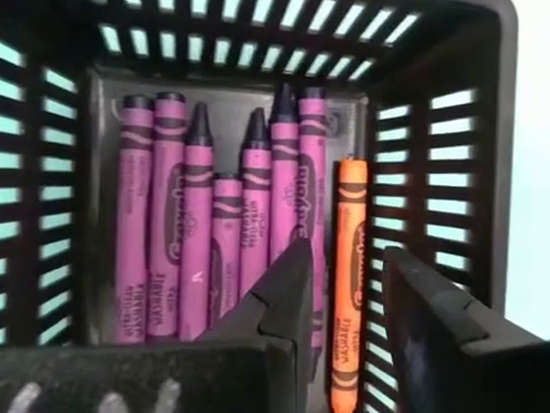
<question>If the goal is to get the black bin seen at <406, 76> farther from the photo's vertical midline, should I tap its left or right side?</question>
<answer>left</answer>
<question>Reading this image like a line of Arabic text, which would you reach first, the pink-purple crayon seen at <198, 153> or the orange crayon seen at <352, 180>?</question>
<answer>the orange crayon</answer>
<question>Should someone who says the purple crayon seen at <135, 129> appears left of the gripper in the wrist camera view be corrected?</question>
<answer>no</answer>
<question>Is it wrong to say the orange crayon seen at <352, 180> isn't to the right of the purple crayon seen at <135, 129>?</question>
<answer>yes</answer>
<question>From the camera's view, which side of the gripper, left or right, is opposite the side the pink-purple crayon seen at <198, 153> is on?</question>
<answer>right</answer>
